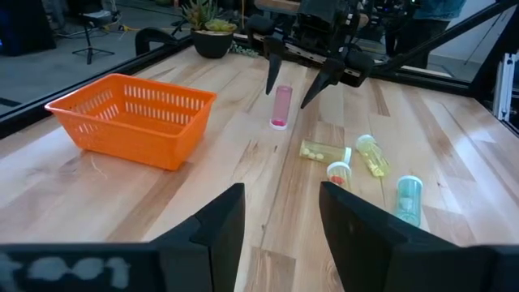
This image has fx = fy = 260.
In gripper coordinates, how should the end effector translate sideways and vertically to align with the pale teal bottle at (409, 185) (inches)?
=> To line the gripper up with the pale teal bottle at (409, 185) in its own frame, it should move 6.1 in right and 3.3 in down.
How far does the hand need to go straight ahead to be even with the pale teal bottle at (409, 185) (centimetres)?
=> That'd be 16.5 cm.
